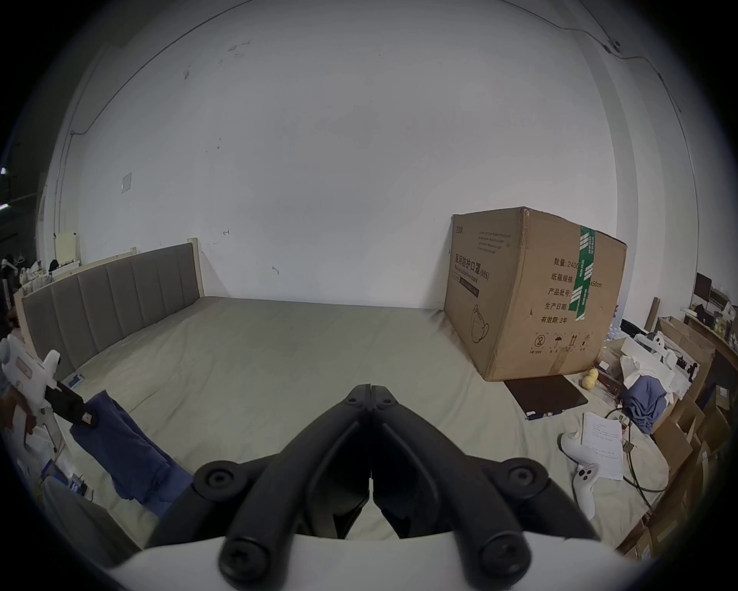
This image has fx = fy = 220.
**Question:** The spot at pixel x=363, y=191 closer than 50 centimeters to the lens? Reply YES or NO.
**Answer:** NO

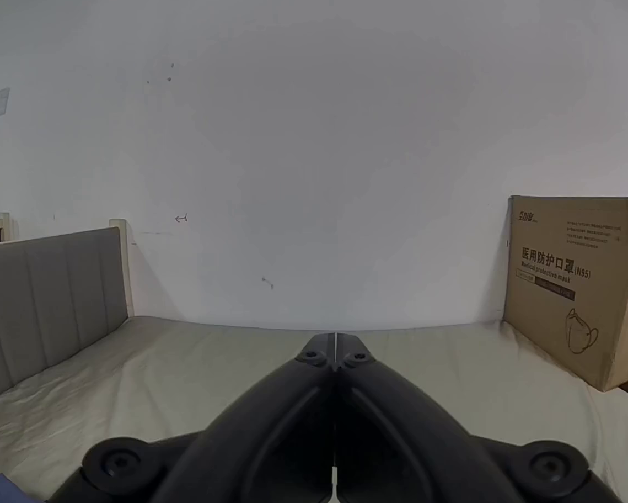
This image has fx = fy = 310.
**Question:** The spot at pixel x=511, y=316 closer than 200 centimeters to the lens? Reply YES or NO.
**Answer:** YES

